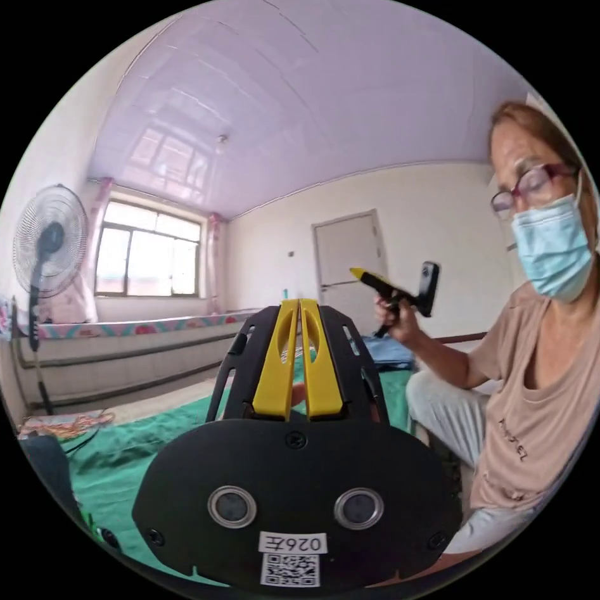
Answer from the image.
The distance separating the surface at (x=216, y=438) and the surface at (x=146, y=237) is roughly 450.6 centimetres.
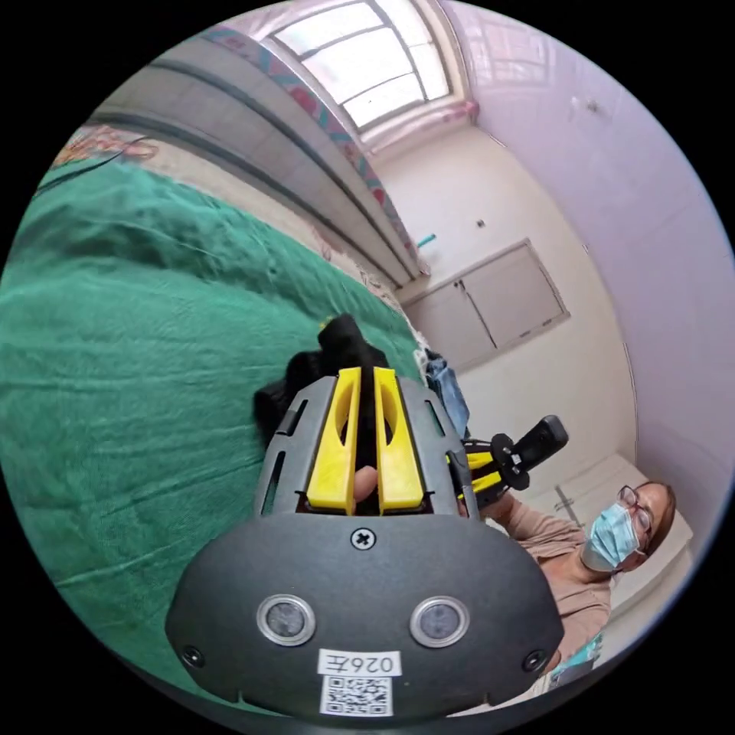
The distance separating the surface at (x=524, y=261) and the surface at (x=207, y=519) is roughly 386.6 centimetres.
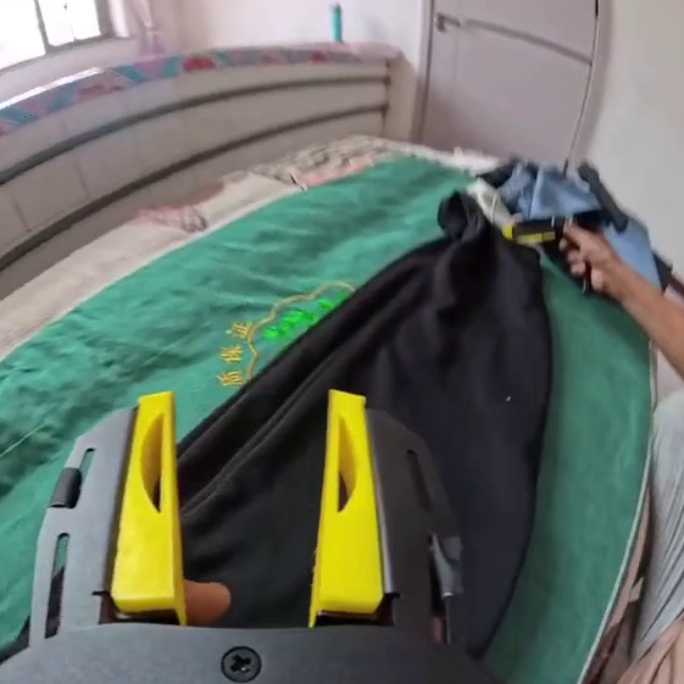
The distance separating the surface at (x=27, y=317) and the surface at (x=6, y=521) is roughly 43.1 centimetres.
